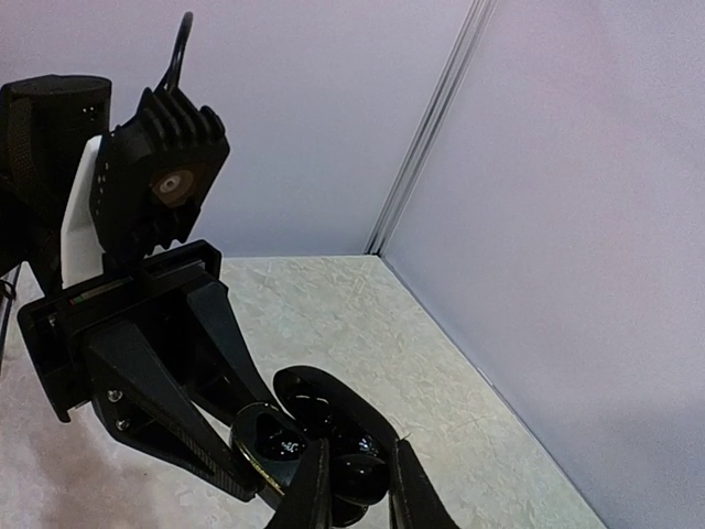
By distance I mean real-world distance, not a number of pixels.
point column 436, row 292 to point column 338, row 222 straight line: 252mm
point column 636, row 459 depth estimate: 392mm
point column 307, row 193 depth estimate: 709mm
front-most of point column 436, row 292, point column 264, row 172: Point column 264, row 172
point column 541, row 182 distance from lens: 547mm
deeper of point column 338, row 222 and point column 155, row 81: Point column 338, row 222
